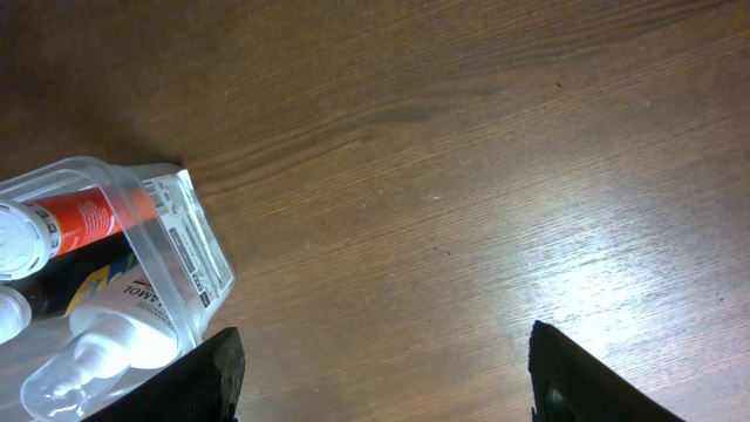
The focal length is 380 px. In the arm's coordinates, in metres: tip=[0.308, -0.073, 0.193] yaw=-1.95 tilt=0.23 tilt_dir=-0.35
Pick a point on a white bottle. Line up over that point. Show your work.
White bottle: pixel (121, 324)
Going straight down, the gripper lands at: (374, 201)
Gap right in the image: about -0.140 m
Gap up in the image: about -0.052 m
Image right, in the arm's axes = (cos(yaw), sin(yaw)) = (cos(-1.95), sin(-1.95)) = (-0.370, -0.929)
Image up, in the arm's axes = (-sin(yaw), cos(yaw)) = (0.929, -0.370)
Move = gap right * image right + gap up * image up = -0.140 * (-0.370, -0.929) + (-0.052) * (0.929, -0.370) = (0.003, 0.149) m
Goal = tip + move = (0.308, -0.073) + (0.003, 0.149) = (0.311, 0.076) m
Distance to move = sqrt(0.003^2 + 0.149^2) = 0.149 m
Already lined up (within 0.02 m)? 0.149 >= 0.02, so no
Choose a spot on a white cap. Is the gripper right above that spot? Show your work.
White cap: pixel (25, 232)
Going straight down, the gripper lands at: (374, 201)
Gap right in the image: about -0.144 m
Gap up in the image: about 0.011 m (as if seen from straight overhead; perspective puts the point's pixel below the landing spot)
Image right, in the arm's axes = (cos(yaw), sin(yaw)) = (cos(-1.95), sin(-1.95)) = (-0.370, -0.929)
Image up, in the arm's axes = (-sin(yaw), cos(yaw)) = (0.929, -0.370)
Move = gap right * image right + gap up * image up = -0.144 * (-0.370, -0.929) + 0.011 * (0.929, -0.370) = (0.063, 0.130) m
Goal = tip + move = (0.308, -0.073) + (0.063, 0.130) = (0.371, 0.057) m
Distance to move = sqrt(0.063^2 + 0.130^2) = 0.144 m
Lined up (within 0.02 m)? 0.144 >= 0.02, so no
